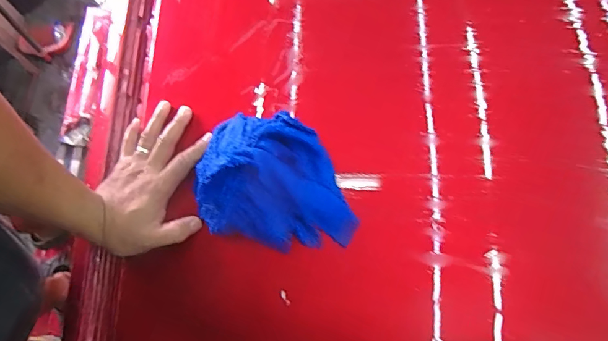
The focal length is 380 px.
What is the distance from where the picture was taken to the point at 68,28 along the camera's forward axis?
7.604 feet

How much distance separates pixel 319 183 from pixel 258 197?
67 mm

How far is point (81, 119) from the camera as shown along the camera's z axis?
1.337 m

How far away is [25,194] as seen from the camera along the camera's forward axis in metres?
0.347

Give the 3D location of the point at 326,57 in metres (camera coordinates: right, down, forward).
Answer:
(0.079, -0.399, 1.350)

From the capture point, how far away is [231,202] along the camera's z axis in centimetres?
41.0

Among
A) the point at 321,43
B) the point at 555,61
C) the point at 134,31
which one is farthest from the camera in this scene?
the point at 555,61

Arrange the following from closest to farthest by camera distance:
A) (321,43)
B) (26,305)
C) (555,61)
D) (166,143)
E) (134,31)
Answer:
(26,305)
(166,143)
(134,31)
(321,43)
(555,61)

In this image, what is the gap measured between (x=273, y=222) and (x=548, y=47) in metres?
1.941

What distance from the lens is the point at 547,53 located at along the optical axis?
1.837 m

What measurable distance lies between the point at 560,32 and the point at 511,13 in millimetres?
276

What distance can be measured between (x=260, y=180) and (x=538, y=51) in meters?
1.947

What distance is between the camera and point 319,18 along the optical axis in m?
1.272

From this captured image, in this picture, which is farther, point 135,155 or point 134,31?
point 134,31

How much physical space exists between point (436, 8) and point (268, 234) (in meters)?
1.229

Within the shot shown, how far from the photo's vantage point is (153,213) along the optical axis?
17.17 inches

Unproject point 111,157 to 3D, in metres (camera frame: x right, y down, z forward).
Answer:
(-0.260, -0.018, 0.519)

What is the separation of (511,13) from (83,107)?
6.496ft

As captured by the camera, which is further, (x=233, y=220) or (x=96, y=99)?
(x=96, y=99)

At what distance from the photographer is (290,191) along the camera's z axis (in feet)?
1.358

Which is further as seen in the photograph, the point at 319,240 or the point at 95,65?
the point at 95,65

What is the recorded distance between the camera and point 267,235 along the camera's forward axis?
0.420 metres

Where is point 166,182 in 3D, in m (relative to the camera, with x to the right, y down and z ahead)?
(-0.158, 0.014, 0.442)
